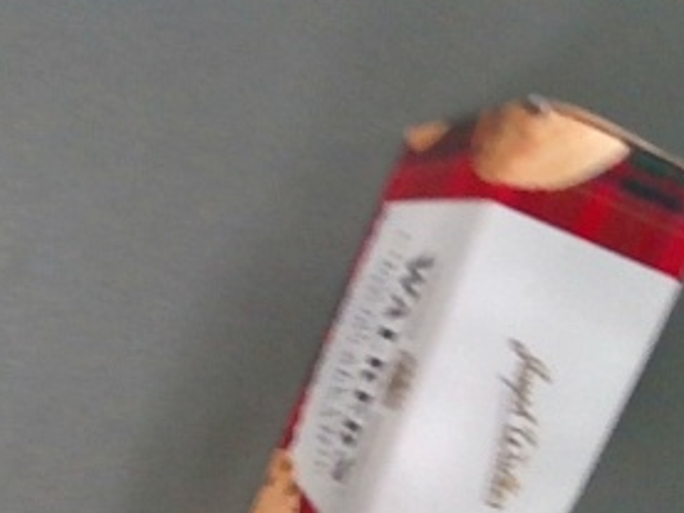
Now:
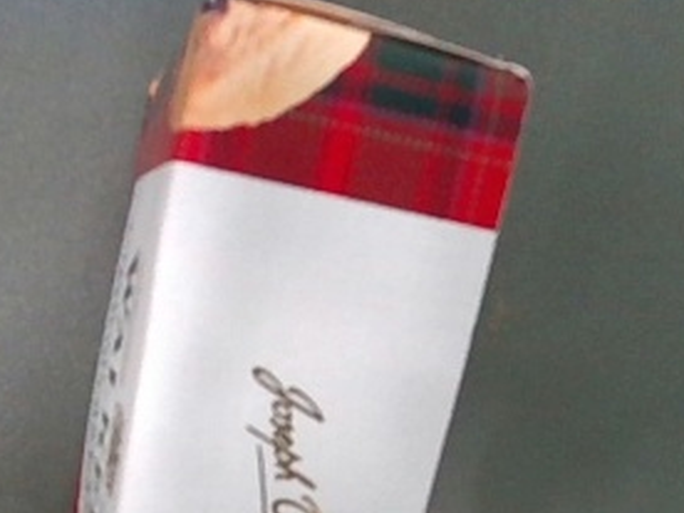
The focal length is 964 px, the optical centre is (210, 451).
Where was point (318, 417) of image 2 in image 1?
[546, 379]
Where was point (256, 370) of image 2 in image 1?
[513, 341]
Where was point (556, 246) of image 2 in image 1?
[679, 304]
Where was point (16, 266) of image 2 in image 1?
[279, 247]
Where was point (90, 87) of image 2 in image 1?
[362, 126]
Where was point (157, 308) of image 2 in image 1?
[459, 292]
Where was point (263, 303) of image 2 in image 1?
[528, 301]
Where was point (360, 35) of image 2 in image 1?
[625, 147]
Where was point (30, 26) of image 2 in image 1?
[329, 74]
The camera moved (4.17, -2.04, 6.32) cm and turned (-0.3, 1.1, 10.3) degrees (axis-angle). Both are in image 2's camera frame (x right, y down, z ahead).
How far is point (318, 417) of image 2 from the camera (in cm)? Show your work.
In image 1: (546, 379)
Lens distortion: small
Corrected for the turn = (546, 379) rotated by (0.3, -1.1, -10.3) degrees = (507, 317)
Shift in x = 507 - 318 = 189 px
Pixels from centre = 507 - 210 = 297 px
Depth = (focal length * move right - pixels from centre * move ahead) / shift = (964 * 4.17 - 297 * 6.32) / 189 = (4019.88 - 1877.04) / 189 = 2142.84 / 189 = 11.3 cm
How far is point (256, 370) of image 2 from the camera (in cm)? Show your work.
In image 1: (513, 341)
Lens distortion: small
Corrected for the turn = (513, 341) rotated by (0.3, -1.1, -10.3) degrees = (468, 286)
Shift in x = 468 - 256 = 212 px
Pixels from centre = 468 - 210 = 258 px
Depth = (focal length * move right - pixels from centre * move ahead) / shift = (964 * 4.17 - 258 * 6.32) / 212 = (4019.88 - 1630.56) / 212 = 2389.32 / 212 = 11.3 cm
